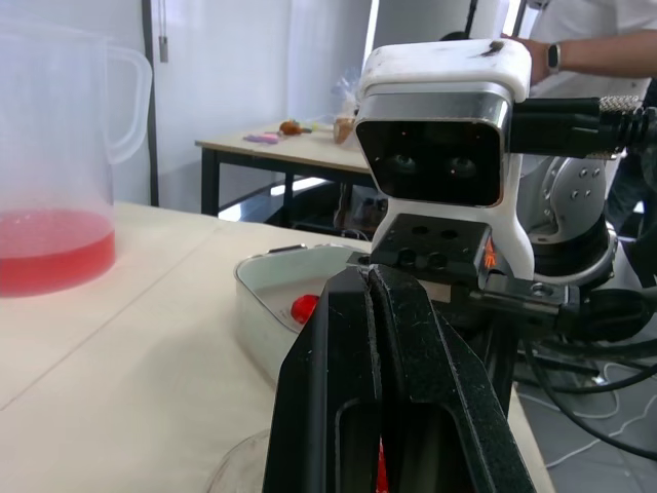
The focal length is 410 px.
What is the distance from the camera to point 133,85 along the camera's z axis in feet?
1.59

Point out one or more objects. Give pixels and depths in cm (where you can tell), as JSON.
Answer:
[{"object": "person", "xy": [580, 37], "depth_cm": 91.6}, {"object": "white basin", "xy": [252, 281]}, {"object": "red cherry", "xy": [305, 306]}]

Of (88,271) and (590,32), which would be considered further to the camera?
(590,32)

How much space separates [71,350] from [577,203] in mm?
405

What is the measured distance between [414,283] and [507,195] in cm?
7.4

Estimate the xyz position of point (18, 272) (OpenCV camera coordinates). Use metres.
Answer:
(-0.322, 0.026, 0.414)

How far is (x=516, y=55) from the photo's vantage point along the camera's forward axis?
0.11 metres

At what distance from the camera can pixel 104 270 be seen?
0.48 m

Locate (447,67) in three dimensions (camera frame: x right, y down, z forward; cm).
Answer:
(3.1, -4.8, 10.7)

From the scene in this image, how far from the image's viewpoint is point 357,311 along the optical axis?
0.230 feet

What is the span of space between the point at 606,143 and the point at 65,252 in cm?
48.9

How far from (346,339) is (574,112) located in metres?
0.09

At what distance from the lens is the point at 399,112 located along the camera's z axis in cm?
10.8

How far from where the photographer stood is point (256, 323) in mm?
338

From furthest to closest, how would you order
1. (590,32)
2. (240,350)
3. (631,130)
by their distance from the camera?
(590,32), (240,350), (631,130)

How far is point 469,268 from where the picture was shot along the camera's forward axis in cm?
12.1

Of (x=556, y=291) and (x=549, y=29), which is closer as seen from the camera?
(x=556, y=291)

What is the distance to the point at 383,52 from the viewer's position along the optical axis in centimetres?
11.7
